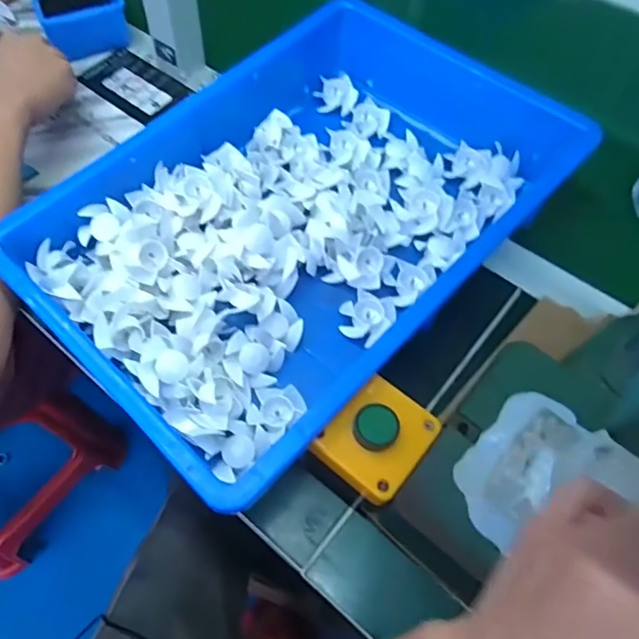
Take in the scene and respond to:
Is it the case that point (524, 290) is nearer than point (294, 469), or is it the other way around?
point (294, 469)

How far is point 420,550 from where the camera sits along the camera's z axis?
36.5 cm

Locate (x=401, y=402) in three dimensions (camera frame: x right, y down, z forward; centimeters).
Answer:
(5.3, 5.6, 36.6)

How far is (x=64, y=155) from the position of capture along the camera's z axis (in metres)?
0.544

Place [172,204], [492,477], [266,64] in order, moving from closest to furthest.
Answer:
[492,477], [172,204], [266,64]

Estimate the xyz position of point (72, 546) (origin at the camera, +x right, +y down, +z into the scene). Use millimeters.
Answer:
(-520, 478, 1078)

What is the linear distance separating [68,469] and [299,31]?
2.779 feet

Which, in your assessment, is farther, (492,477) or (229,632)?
(229,632)

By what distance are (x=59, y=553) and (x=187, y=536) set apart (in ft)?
2.364

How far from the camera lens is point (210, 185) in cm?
44.1

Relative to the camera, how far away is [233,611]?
56.3 cm

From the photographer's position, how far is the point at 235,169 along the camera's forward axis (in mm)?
486

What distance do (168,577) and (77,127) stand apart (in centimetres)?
48.2

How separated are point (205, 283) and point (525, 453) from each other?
26.2 cm

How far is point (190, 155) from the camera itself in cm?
49.3

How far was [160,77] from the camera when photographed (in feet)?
1.972

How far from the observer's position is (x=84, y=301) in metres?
0.398

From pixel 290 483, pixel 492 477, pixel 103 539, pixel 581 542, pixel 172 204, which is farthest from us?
pixel 103 539

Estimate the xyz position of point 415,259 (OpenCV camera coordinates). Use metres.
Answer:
(0.083, -0.052, 0.486)

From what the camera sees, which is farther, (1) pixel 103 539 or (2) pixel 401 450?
(1) pixel 103 539

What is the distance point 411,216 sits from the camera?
49.1 centimetres

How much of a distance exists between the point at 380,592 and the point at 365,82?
1.625ft

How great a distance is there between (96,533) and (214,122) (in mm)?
948
